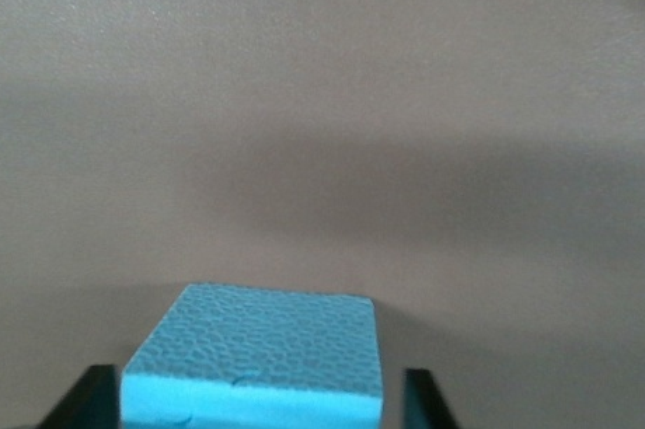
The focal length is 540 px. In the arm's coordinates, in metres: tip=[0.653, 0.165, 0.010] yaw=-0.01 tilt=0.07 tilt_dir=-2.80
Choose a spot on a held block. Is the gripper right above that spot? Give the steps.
Held block: at (253, 411)
Going straight down, the gripper lands at: (265, 384)
Error right in the picture: about 0.003 m
Error up in the picture: about 0.017 m (measured in the arm's xy plane; from this camera angle, the point appears below the landing spot)
Picture right, in the arm's axes = (cos(yaw), sin(yaw)) = (cos(-0.01), sin(-0.01)) = (1.000, -0.010)
Picture up, in the arm's axes = (-sin(yaw), cos(yaw)) = (0.010, 1.000)
Move = error right * picture right + error up * picture up = 0.003 * (1.000, -0.010) + 0.017 * (0.010, 1.000) = (0.003, 0.017) m
Goal = tip + move = (0.653, 0.165) + (0.003, 0.017) = (0.656, 0.182) m
Length of the move = sqrt(0.003^2 + 0.017^2) = 0.017 m
Lined up (within 0.02 m)? 0.017 < 0.02, so yes
